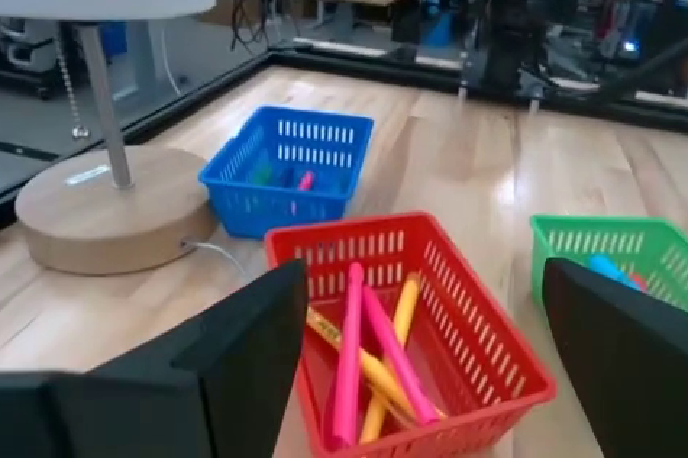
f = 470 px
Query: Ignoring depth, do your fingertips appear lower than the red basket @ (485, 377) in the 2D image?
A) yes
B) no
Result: B
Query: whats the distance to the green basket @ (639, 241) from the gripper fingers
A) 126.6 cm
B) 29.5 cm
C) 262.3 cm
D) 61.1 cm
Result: B
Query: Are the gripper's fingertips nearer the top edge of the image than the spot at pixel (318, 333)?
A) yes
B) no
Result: A
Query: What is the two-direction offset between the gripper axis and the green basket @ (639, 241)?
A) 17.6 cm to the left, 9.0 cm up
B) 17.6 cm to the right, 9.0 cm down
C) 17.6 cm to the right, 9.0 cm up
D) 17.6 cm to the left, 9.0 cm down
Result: B
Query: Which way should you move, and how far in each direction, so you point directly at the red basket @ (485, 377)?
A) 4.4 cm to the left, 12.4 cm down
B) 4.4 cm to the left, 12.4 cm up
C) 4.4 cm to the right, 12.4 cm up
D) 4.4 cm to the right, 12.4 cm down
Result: D
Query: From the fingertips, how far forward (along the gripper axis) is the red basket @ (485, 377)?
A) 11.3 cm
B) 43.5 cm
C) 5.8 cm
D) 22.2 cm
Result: A
